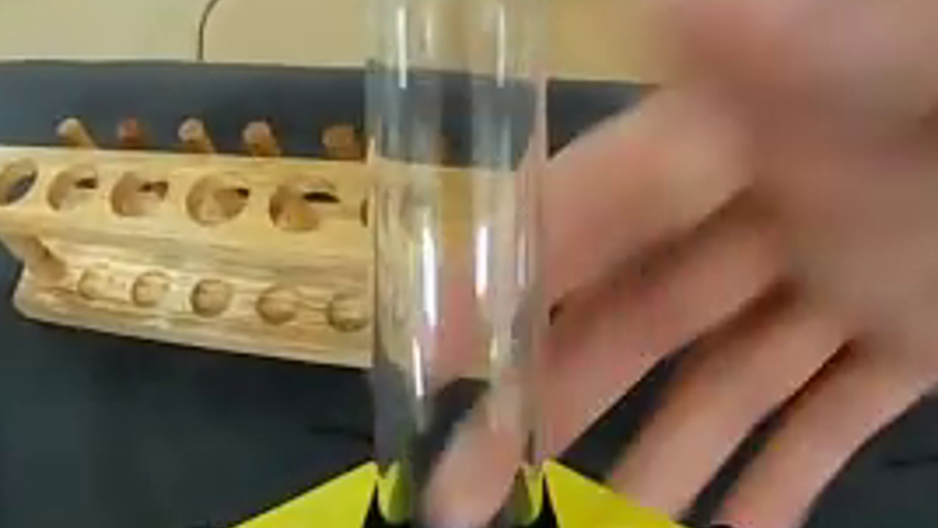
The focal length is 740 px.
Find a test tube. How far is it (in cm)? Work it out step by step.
Position in the image: (453, 71)
Opposite edges: (376, 316), (540, 316)
Span in pixels = 540 - 376 = 164 px
True span ≈ 2.2 cm
Distance from the camera = focal length · true span / span in pixels = 740 · 2.2 / 164 = 9.9 cm
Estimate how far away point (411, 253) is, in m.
0.096
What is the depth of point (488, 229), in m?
0.095
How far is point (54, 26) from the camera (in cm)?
170.7
